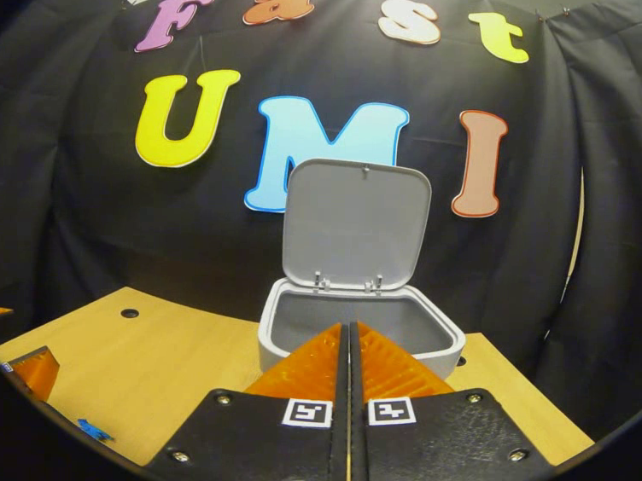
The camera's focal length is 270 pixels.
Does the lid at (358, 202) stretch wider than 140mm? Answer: Yes.
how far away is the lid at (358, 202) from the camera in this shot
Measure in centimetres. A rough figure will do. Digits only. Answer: 34
